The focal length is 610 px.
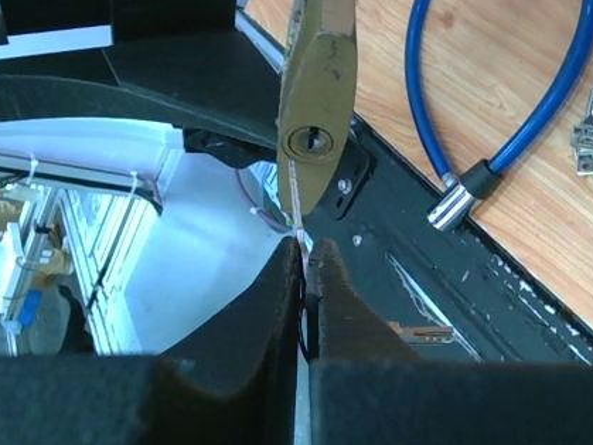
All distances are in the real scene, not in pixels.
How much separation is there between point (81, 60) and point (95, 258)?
926mm

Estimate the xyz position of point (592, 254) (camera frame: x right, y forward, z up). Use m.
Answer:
(0.184, 0.369, -0.020)

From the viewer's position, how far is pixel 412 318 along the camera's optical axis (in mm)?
479

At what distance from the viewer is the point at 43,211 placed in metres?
1.352

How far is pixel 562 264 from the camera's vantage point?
385 millimetres

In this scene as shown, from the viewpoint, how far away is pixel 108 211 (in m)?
1.075

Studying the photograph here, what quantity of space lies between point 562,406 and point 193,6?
22.8 centimetres

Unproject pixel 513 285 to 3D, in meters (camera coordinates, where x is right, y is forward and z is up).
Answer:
(0.149, 0.413, -0.043)

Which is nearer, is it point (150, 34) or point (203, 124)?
point (203, 124)

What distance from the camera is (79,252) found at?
1.166 metres

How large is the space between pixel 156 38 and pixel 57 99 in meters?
0.044

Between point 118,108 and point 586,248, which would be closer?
point 118,108

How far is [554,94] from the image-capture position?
1.265ft

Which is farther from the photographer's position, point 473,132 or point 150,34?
point 473,132

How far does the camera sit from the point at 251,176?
27.74 inches

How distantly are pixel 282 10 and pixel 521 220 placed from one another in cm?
41.6

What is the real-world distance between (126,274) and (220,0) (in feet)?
2.569

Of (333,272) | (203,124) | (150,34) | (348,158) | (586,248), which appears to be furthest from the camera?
(348,158)

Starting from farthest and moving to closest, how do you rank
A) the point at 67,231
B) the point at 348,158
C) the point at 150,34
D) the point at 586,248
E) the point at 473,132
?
the point at 67,231, the point at 348,158, the point at 473,132, the point at 586,248, the point at 150,34

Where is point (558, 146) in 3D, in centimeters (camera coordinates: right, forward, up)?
(17.6, 39.4, 5.1)

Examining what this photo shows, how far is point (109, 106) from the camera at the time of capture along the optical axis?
0.217 metres

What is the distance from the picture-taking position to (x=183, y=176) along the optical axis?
85.1 centimetres

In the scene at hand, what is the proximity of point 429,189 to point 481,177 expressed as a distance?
7.2 cm
